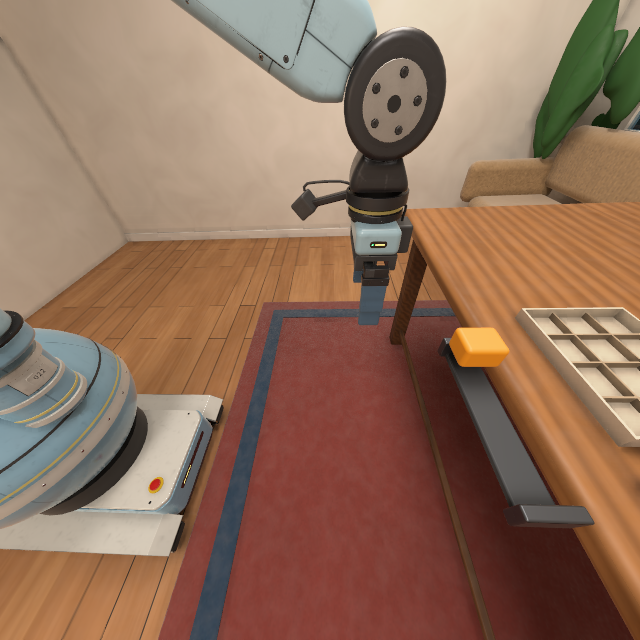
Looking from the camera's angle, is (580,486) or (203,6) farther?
(580,486)

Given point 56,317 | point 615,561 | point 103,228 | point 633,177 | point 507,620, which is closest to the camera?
point 615,561

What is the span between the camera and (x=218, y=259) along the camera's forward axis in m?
2.325

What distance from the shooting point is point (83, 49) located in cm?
169.6

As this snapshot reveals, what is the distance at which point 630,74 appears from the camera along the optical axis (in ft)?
4.127

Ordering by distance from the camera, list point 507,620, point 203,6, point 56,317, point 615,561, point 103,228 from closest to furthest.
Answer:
point 203,6 < point 615,561 < point 507,620 < point 56,317 < point 103,228

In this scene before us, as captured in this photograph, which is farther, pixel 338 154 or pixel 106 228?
pixel 106 228

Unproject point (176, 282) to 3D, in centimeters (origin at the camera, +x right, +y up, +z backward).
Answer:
(-125.5, 32.8, -206.6)

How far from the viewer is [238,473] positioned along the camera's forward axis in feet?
3.221

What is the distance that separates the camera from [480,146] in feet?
6.605

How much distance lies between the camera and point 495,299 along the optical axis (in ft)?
1.844

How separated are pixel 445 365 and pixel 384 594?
3.211 ft

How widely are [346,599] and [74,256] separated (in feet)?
10.025

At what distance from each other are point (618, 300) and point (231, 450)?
134.9 centimetres

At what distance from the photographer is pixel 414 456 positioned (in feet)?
3.301

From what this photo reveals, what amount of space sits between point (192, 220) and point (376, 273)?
112.77 inches

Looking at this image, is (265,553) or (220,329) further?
(220,329)

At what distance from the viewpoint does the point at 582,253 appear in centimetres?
69.1

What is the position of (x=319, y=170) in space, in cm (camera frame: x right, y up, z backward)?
(-0.5, 137.7, -217.4)

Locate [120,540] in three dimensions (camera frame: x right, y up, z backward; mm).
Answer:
(-644, -712, -762)

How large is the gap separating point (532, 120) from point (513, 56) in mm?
484

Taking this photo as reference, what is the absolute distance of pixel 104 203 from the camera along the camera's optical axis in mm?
2420

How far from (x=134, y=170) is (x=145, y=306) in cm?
140.8
